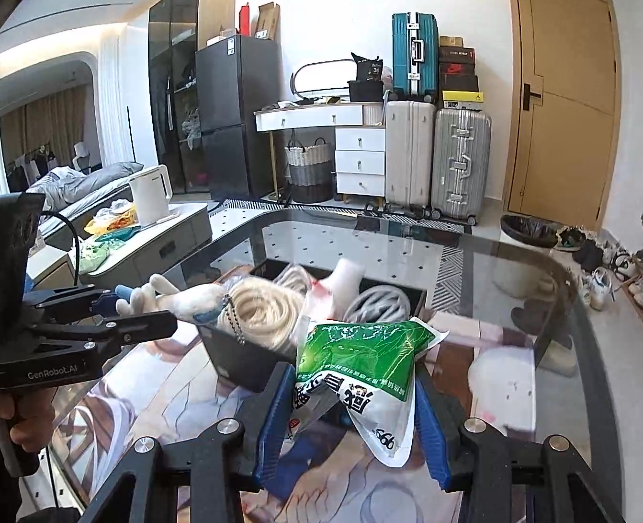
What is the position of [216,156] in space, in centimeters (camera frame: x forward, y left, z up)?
(233.5, 92.2, 92.8)

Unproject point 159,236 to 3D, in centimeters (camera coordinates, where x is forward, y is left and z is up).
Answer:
(96.2, 59.6, 10.8)

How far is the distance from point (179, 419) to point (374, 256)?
0.393 metres

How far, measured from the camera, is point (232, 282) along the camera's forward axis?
0.255 metres

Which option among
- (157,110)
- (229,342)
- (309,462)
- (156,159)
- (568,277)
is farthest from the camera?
(156,159)

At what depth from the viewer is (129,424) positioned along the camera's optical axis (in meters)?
0.213

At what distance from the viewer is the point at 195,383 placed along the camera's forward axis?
0.864 ft

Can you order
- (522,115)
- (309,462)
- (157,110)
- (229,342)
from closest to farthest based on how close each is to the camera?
(309,462) → (229,342) → (522,115) → (157,110)

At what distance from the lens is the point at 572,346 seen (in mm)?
260

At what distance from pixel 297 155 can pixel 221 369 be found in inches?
78.90

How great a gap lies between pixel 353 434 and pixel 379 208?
1.879 metres

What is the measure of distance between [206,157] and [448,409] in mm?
2741

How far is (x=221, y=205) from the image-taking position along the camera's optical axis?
239.1cm

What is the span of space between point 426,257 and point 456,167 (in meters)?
1.402

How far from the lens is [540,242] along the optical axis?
0.887 m

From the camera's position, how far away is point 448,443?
6.3cm

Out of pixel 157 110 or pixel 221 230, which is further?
pixel 157 110

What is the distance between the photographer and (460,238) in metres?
0.551

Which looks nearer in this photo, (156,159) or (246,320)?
(246,320)

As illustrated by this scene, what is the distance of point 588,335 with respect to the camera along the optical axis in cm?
27.2

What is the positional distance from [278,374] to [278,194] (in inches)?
94.75

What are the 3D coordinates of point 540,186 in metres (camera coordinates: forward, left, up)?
(1.775, -1.669, 0.653)

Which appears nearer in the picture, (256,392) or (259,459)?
(259,459)
